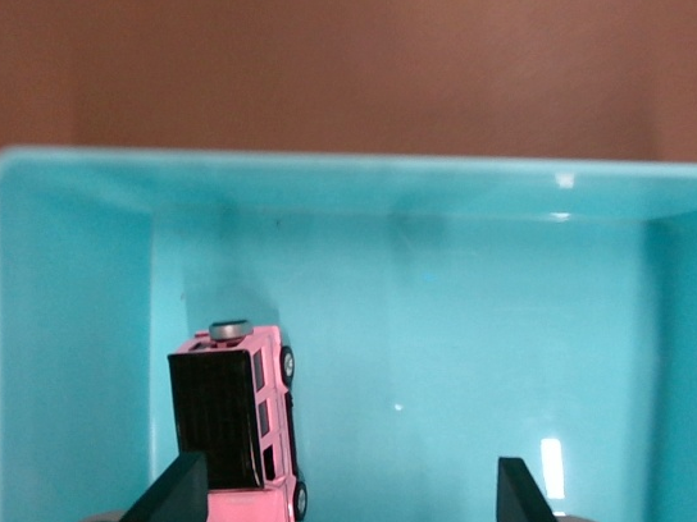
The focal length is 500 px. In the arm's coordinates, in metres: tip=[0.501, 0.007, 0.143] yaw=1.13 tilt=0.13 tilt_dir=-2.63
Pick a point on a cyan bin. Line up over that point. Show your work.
Cyan bin: at (65, 285)
Spot straight below the gripper: (389, 387)
Error right in the picture ~ -0.136 m
Error up in the picture ~ 0.059 m
Picture right, in the arm's axes = (cos(yaw), sin(yaw)) = (cos(1.13), sin(1.13)) = (0.427, 0.904)
Picture up, in the arm's axes = (-sin(yaw), cos(yaw)) = (-0.904, 0.427)
Move = error right * picture right + error up * picture up = -0.136 * (0.427, 0.904) + 0.059 * (-0.904, 0.427) = (-0.111, -0.098) m
Target = tip + move = (0.501, 0.007) + (-0.111, -0.098) = (0.390, -0.091) m
Length of the move = sqrt((-0.111)**2 + (-0.098)**2) = 0.148 m
Lined up before the move (within 0.02 m)? 0.148 >= 0.02, so no
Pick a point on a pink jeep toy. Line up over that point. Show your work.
Pink jeep toy: at (242, 439)
Spot straight below the gripper: (389, 387)
Error right in the picture ~ -0.062 m
Error up in the picture ~ -0.010 m
Picture right, in the arm's axes = (cos(yaw), sin(yaw)) = (cos(1.13), sin(1.13)) = (0.427, 0.904)
Picture up, in the arm's axes = (-sin(yaw), cos(yaw)) = (-0.904, 0.427)
Move = error right * picture right + error up * picture up = -0.062 * (0.427, 0.904) + (-0.010) * (-0.904, 0.427) = (-0.017, -0.060) m
Target = tip + move = (0.501, 0.007) + (-0.017, -0.060) = (0.484, -0.053) m
Length of the move = sqrt((-0.017)**2 + (-0.060)**2) = 0.062 m
Lined up before the move (within 0.02 m)? 0.062 >= 0.02, so no
